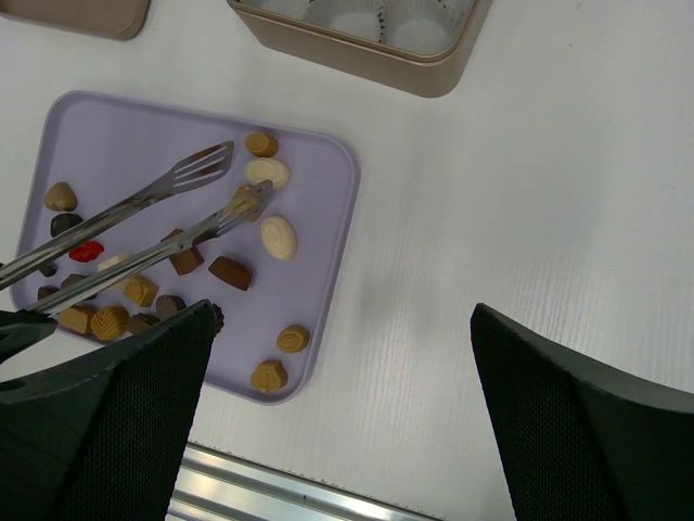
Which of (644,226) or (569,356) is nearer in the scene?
(569,356)

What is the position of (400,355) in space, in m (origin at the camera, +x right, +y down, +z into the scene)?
(0.040, 0.074, 0.327)

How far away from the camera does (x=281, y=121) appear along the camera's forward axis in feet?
1.168

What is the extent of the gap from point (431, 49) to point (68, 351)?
41.8 cm

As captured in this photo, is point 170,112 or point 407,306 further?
point 170,112

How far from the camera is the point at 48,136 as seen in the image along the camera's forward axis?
15.74 inches

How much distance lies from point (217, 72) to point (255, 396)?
281mm

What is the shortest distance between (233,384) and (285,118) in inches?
8.93

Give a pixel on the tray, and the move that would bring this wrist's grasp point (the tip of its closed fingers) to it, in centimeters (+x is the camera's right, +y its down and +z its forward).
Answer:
[326, 282], offset (-1.5, 0.0, 19.0)

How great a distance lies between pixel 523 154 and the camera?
0.312 m

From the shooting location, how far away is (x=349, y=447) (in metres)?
0.334

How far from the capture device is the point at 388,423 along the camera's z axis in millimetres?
328

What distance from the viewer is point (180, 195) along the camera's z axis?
0.373 m

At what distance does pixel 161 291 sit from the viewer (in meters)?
0.374

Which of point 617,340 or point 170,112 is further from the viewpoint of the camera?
point 170,112

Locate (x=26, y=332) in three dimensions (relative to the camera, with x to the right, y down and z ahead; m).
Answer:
(-0.174, 0.039, 0.226)

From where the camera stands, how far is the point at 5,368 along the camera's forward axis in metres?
0.414

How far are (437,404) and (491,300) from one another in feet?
0.290
